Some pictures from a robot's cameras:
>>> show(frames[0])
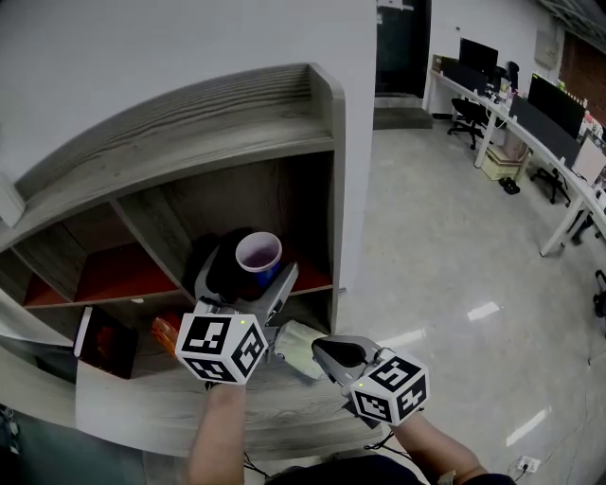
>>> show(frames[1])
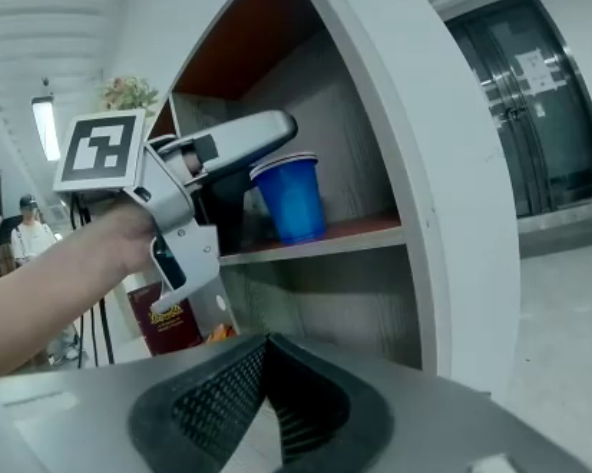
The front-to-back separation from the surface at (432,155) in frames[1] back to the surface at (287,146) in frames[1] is 9.9 centimeters.
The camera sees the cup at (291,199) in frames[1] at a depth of 20.8 centimeters.
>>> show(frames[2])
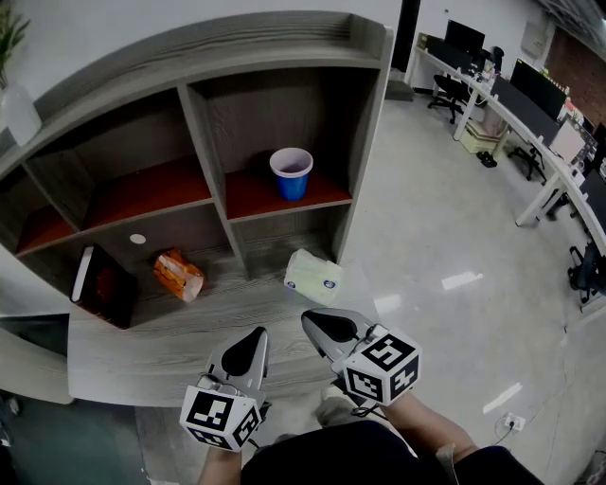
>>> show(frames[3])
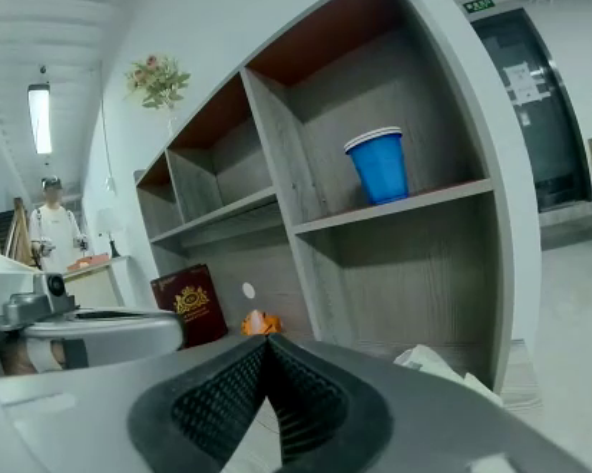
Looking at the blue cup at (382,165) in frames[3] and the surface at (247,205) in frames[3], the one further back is the surface at (247,205) in frames[3].
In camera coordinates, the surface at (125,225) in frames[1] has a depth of 14.2 centimeters.
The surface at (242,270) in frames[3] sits 60.7 centimeters from the camera.
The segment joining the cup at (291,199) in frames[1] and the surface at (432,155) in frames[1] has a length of 17.6 centimeters.
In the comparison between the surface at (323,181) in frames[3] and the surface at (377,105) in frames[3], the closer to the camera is the surface at (377,105) in frames[3].
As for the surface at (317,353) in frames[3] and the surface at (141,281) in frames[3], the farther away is the surface at (141,281) in frames[3].
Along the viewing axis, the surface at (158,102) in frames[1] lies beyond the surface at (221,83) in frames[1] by 22.4 centimeters.
